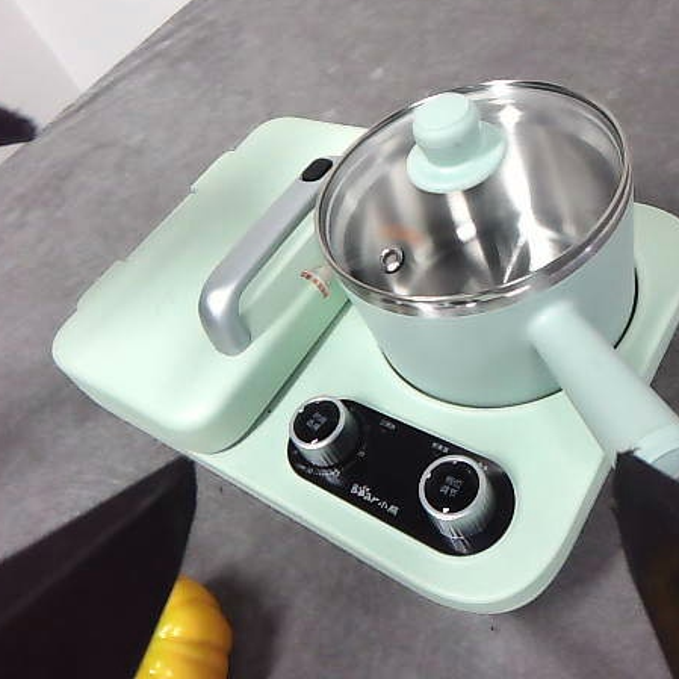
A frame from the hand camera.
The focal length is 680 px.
Measured end to end, the lid at 474,198 is approximately 14.9 centimetres.
The lid at 474,198 is approximately 9.9 centimetres in width.
The segment joining the lid at 474,198 and the yellow pumpkin at 191,641 has a length of 25.6 centimetres.
